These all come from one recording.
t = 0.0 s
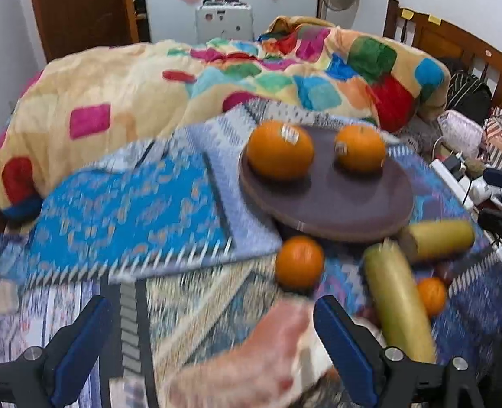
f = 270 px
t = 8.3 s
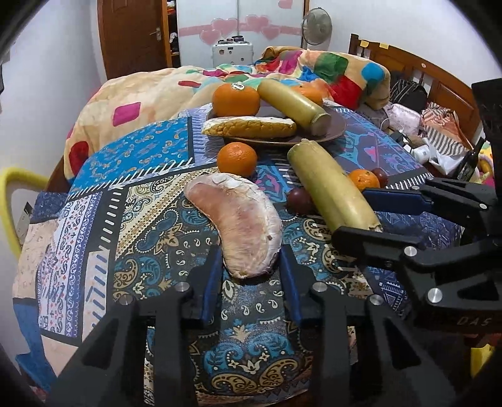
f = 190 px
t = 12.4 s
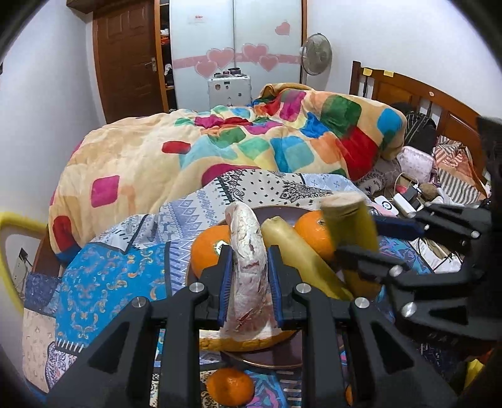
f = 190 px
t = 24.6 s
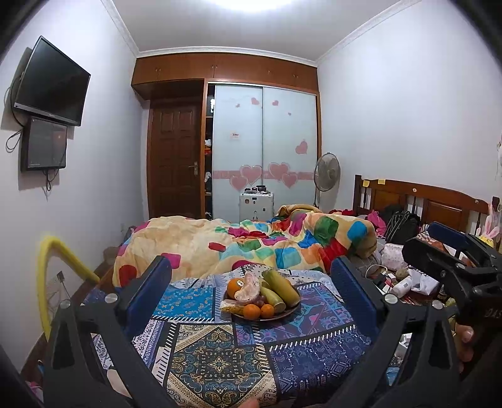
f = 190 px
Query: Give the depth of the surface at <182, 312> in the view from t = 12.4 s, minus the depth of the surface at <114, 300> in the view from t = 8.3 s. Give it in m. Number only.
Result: -0.036
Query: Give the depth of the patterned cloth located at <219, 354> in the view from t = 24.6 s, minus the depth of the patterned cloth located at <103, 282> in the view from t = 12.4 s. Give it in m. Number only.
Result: 0.095
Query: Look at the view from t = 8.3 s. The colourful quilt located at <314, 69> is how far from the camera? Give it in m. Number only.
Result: 0.644
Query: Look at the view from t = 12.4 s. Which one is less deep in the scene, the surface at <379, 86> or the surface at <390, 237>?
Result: surface at <390, 237>
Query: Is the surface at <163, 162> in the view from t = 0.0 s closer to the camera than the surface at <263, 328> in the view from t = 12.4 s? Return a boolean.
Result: False
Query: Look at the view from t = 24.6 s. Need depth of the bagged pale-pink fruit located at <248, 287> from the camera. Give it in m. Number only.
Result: 0.419
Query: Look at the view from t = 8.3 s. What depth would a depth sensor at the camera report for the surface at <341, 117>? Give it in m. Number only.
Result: 0.239
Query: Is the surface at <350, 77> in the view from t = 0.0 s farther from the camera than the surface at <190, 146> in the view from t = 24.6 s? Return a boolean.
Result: False
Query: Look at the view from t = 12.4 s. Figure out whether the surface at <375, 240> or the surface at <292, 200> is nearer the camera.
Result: surface at <375, 240>
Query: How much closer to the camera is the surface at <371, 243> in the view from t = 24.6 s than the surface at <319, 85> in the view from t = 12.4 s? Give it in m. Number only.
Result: 0.820
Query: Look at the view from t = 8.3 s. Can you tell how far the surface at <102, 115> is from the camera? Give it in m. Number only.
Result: 0.428
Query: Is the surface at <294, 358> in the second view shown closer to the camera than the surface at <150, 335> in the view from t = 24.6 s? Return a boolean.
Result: True
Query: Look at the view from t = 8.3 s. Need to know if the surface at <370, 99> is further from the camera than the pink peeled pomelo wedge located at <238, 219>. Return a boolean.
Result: True
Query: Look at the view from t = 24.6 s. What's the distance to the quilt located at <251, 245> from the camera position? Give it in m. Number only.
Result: 0.940
